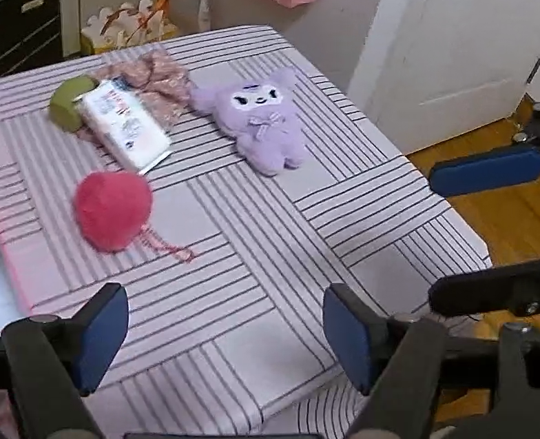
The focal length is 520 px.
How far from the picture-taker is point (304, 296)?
375mm

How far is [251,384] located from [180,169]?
191mm

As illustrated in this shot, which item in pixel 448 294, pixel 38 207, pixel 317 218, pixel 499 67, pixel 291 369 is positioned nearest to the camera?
pixel 448 294

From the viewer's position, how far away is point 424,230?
0.44 metres

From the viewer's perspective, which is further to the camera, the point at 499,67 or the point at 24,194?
the point at 499,67

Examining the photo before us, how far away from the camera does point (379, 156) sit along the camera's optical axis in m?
0.49

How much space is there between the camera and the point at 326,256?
0.40m

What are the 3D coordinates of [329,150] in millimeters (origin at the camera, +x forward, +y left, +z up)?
(479, -56, 64)

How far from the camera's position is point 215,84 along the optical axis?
0.50 m

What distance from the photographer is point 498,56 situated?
52.24 inches

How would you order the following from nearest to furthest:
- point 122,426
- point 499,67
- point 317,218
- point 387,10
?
point 122,426 < point 317,218 < point 387,10 < point 499,67

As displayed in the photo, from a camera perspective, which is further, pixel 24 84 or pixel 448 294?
pixel 24 84

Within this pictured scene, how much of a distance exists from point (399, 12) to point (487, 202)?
71.9cm

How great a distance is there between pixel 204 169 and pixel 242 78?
139 millimetres

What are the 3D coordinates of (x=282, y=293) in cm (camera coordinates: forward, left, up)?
(37.3, -0.9, -5.4)

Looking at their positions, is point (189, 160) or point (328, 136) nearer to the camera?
point (189, 160)

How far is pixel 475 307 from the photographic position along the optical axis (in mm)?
167

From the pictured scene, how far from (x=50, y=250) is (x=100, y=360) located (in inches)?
10.34

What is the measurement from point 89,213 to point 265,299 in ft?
0.45

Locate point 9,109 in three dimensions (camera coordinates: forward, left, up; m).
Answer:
(0.423, 0.238, 0.099)

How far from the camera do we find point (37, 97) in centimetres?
43.9

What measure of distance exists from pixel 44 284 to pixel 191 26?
1100mm

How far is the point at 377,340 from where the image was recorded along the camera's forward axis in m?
0.11
